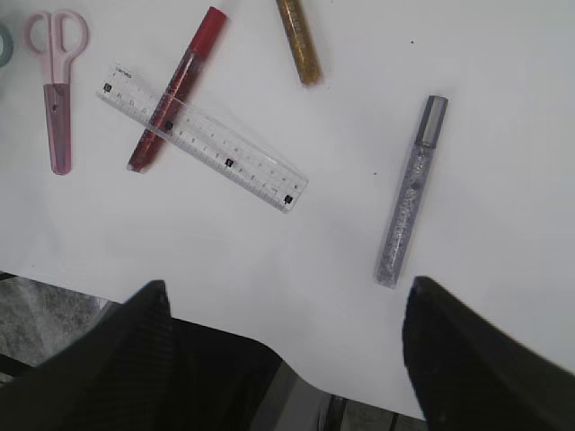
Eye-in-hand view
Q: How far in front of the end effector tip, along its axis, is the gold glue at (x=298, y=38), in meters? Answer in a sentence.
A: Along where the gripper points, the separation between its tips and the gold glue at (x=298, y=38) is 0.207 m.
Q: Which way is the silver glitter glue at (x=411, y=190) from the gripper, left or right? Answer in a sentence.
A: With the gripper as reference, the silver glitter glue at (x=411, y=190) sits to the right.
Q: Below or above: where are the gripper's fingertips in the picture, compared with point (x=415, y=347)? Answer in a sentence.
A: The gripper's fingertips appear above point (x=415, y=347) in the picture.
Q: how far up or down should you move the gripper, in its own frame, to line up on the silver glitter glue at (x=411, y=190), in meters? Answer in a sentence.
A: The gripper's vertical error to the silver glitter glue at (x=411, y=190), expressed in its own frame, is 0.041 m down.
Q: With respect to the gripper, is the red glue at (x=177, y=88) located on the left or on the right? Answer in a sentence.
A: Measured against the claw, the red glue at (x=177, y=88) lies left.
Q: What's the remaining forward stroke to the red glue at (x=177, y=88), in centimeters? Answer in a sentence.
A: Moving straight along its axis, the tool tip reaches the level of the red glue at (x=177, y=88) after 21.7 cm.
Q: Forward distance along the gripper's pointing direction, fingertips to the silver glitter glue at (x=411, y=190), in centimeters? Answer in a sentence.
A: To be level with the silver glitter glue at (x=411, y=190), the gripper must still advance 16.2 cm.
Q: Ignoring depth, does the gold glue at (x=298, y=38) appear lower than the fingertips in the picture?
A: No.
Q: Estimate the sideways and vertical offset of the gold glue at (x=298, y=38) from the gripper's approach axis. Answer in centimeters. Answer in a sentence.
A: To line the gripper up with the gold glue at (x=298, y=38) in its own frame, it should move 1.3 cm to the right and 4.9 cm up.
